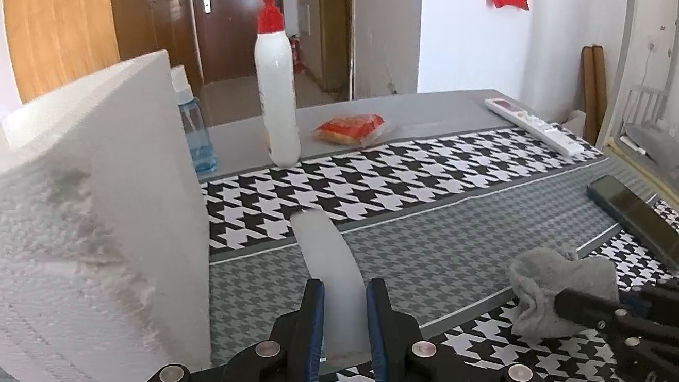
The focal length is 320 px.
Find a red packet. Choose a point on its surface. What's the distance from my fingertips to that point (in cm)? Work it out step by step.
Where the fingertips would meet: pixel (343, 288), depth: about 13.1 cm
Red packet: pixel (350, 128), depth: about 35.9 cm
Ahead = object depth - fingertip depth = 35.9 - 13.1 = 22.8 cm
Right of the fingertips: about 0.7 cm
Down from the fingertips: about -12.4 cm
Straight-line distance = sqrt(ahead^2 + right^2 + down^2) = sqrt(22.8^2 + 0.7^2 + (-12.4)^2) = 26.0 cm
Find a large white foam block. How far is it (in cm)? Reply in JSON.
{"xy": [83, 219], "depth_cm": 7.3}
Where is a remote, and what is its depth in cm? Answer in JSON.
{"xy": [532, 126], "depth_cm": 39.1}
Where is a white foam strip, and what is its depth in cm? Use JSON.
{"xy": [329, 260], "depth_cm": 13.6}
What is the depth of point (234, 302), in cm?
20.0
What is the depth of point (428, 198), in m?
0.28
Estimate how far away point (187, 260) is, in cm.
17.4
